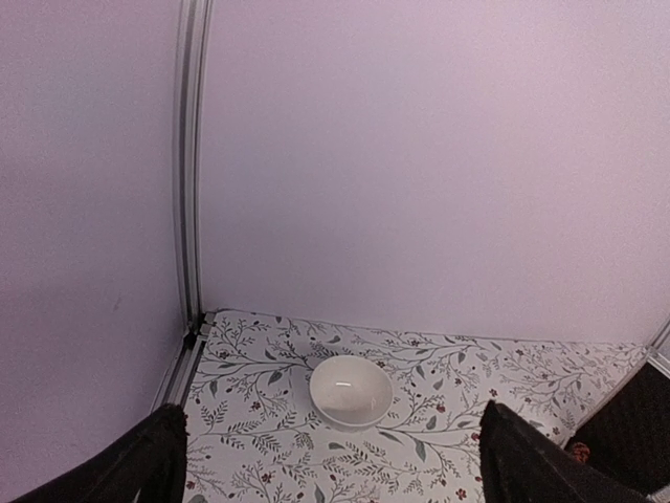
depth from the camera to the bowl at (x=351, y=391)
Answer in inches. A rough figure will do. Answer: Maybe 19 inches.
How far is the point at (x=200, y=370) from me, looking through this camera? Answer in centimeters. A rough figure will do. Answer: Its depth is about 50 centimeters.
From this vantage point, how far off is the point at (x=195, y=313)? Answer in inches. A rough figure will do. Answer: Somewhere near 24 inches.
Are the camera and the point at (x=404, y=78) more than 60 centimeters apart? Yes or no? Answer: No.
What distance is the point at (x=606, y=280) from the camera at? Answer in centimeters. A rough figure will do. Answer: Its depth is about 60 centimeters.
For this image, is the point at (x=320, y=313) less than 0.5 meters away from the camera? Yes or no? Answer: No.
